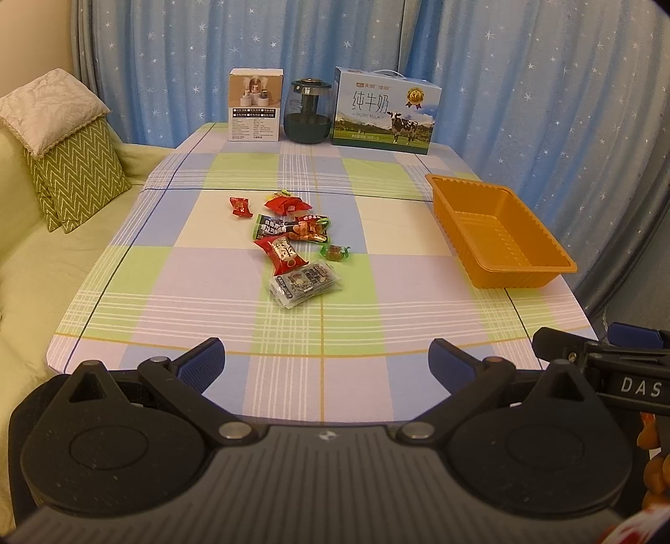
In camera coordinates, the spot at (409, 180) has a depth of 67.7 cm.
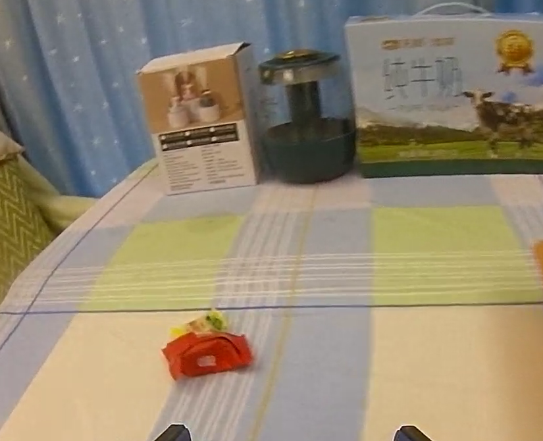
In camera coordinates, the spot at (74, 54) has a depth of 120.3 cm.
